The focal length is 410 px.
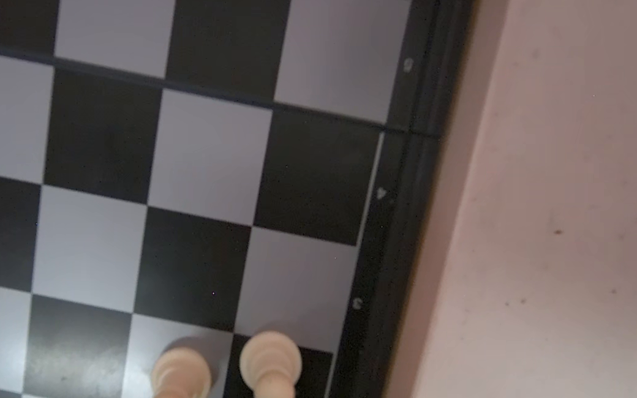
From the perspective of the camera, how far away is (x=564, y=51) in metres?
0.135

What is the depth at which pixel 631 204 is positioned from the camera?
13.8 centimetres

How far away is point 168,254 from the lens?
0.102 metres

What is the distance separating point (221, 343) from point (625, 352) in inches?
4.88

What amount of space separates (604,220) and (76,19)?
154 mm

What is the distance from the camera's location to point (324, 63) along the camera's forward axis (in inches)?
4.21

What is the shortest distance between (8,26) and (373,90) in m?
0.091

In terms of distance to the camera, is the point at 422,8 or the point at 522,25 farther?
the point at 522,25

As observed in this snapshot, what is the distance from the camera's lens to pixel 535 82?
13.4 cm

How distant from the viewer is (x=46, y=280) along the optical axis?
9.7 centimetres

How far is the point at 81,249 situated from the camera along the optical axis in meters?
0.099

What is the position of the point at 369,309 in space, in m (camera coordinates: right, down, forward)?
(0.013, 0.028, 0.109)

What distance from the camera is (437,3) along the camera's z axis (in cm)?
11.0

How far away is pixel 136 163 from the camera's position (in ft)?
0.329

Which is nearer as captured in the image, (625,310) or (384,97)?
(384,97)

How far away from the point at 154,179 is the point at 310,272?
0.151 feet

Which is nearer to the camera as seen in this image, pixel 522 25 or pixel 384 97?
pixel 384 97

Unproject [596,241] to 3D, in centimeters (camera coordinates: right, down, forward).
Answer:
(8.0, 1.3, 13.7)

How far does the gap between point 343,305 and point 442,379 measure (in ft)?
0.158

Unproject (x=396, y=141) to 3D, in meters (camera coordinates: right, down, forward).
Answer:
(0.018, -0.013, 0.110)

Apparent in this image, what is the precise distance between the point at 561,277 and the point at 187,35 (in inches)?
4.91
